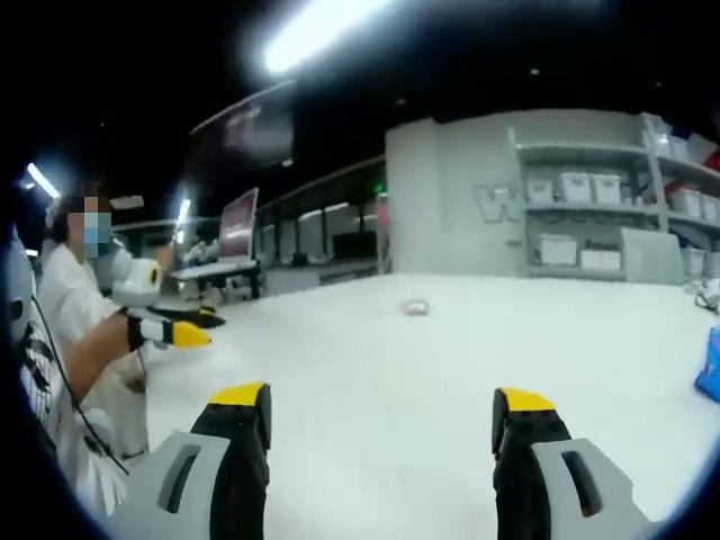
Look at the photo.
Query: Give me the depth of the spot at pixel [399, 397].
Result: Maybe 23 centimeters.
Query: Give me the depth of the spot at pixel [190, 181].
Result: Maybe 71 centimeters.
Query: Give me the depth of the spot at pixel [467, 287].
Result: Maybe 80 centimeters.
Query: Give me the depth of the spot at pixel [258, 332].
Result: Maybe 46 centimeters.
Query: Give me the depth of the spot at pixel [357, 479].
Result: Maybe 12 centimeters.
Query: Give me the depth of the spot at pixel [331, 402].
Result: Maybe 23 centimeters.
